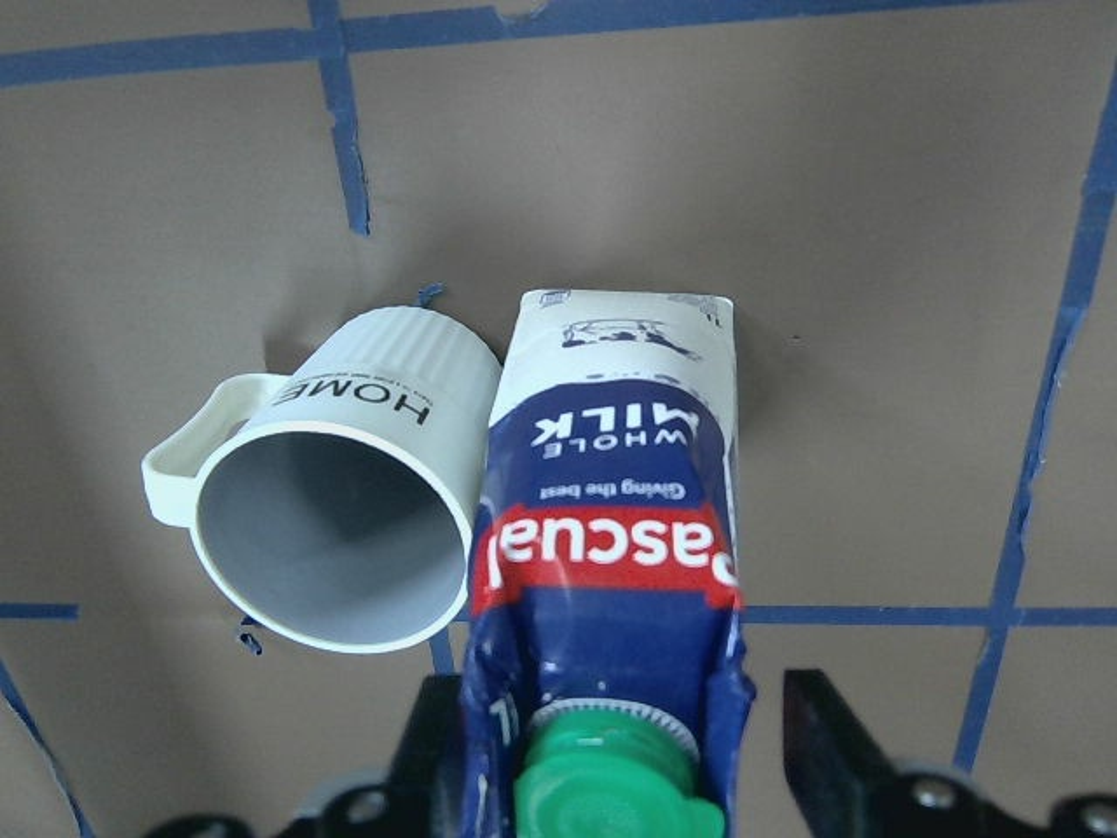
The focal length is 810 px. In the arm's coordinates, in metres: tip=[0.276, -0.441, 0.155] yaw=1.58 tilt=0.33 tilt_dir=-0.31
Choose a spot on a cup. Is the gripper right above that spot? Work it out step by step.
Cup: pixel (323, 487)
Where the gripper would land: (637, 393)
Offset right in the image ≈ -0.115 m
Offset up in the image ≈ -0.027 m
Image right, in the arm's axes = (cos(yaw), sin(yaw)) = (cos(1.58), sin(1.58)) = (-0.009, 1.000)
Image up, in the arm's axes = (-sin(yaw), cos(yaw)) = (-1.000, -0.009)
Move = offset right · image right + offset up · image up = -0.115 · (-0.009, 1.000) + (-0.027) · (-1.000, -0.009) = (0.028, -0.115) m
New position = tip + move = (0.276, -0.441) + (0.028, -0.115) = (0.304, -0.556) m
Length of the move = √(0.028² + (-0.115)²) = 0.118 m
Lined up (within 0.02 m)? 0.118 ≥ 0.02, so no
